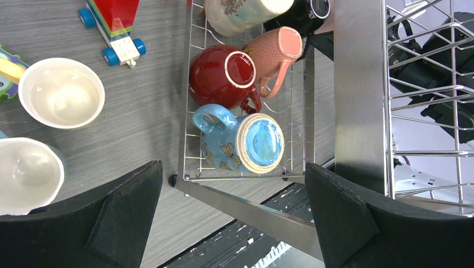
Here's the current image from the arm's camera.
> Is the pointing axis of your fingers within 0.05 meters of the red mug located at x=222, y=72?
no
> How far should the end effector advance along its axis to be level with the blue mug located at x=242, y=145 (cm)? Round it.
The axial distance from the jaws to the blue mug located at x=242, y=145 is 11 centimeters.
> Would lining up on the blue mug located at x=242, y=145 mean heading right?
yes
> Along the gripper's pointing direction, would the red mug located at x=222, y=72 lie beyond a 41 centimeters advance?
no
